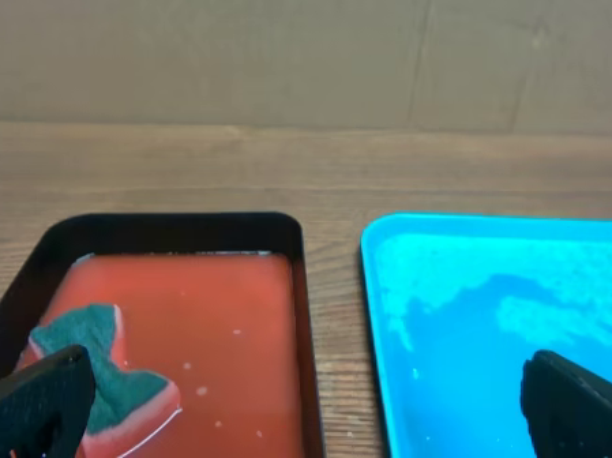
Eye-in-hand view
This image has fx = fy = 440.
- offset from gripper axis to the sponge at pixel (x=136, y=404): 3.4 inches left, 4.4 inches down
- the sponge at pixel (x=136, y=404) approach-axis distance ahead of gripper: 3.4 inches
